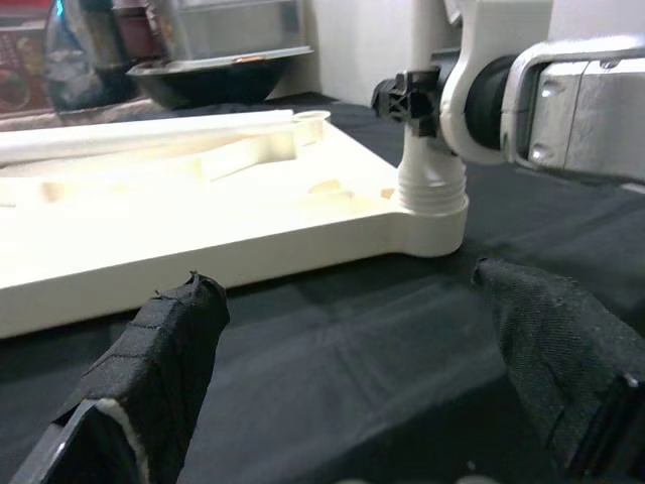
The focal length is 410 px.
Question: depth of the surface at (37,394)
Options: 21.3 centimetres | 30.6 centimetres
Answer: 21.3 centimetres

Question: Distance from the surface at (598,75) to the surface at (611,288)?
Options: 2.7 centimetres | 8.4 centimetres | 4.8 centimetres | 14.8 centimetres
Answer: 14.8 centimetres

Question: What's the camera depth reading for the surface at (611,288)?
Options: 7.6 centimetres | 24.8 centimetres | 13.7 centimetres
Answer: 24.8 centimetres

